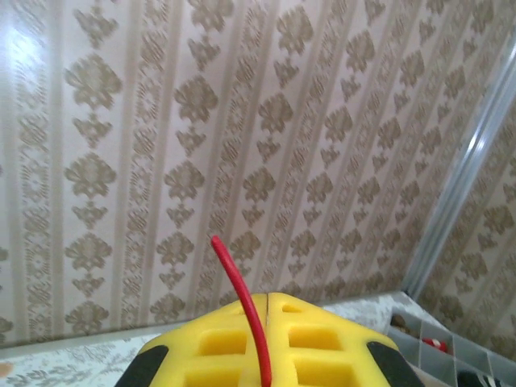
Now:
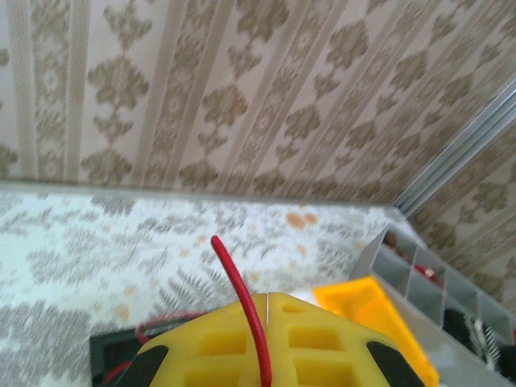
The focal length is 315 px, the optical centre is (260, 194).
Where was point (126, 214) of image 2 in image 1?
hidden
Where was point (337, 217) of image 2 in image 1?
[351, 311]
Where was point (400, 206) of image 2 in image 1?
[406, 290]
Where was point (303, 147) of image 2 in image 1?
[308, 260]
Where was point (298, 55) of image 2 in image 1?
[288, 202]
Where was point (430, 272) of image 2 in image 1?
[437, 342]
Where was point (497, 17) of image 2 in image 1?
[413, 146]
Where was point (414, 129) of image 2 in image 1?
[390, 226]
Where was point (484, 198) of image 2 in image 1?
[469, 268]
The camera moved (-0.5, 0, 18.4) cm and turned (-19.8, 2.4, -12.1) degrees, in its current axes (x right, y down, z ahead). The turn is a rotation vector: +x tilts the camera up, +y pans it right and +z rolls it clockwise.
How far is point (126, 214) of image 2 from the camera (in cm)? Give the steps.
Same point in image 1: hidden, so can't triangulate
Estimated depth ≈ 44.5 cm
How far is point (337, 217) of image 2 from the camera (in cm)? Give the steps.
Same point in image 1: (351, 311)
Lens distortion: small
Without the rotation = (351, 311) rotated by (19.8, -2.4, 12.1) degrees = (318, 211)
Shift in x = 318 − 337 = -19 px
Pixels from centre = 318 − 260 = 58 px
Depth = (focal length × move right − pixels from centre × move ahead) / shift = (315 × (-0.5) − 58 × 18.4) / (-19) = (-157.5 − 1067.2) / (-19) = -1224.7 / (-19) = 64.5 cm
